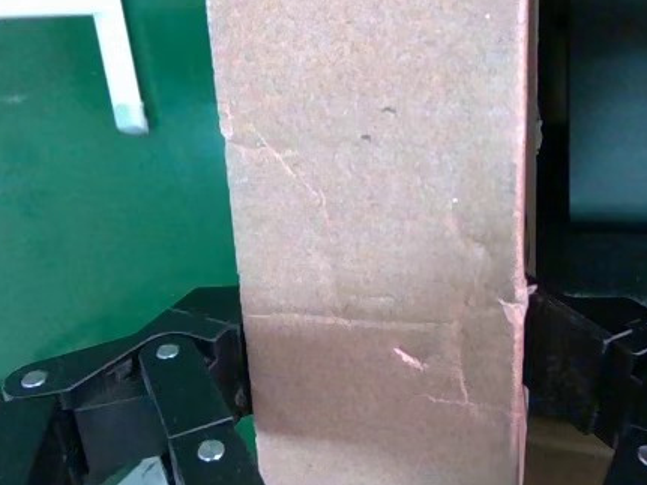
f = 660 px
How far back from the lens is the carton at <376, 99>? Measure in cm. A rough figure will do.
~12cm.
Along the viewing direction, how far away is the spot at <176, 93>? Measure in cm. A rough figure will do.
~128cm.
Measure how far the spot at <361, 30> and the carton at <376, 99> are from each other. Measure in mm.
~12mm.
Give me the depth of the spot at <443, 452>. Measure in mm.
~133mm.
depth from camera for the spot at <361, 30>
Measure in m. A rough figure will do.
~0.11m.
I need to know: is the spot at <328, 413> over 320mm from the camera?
No.
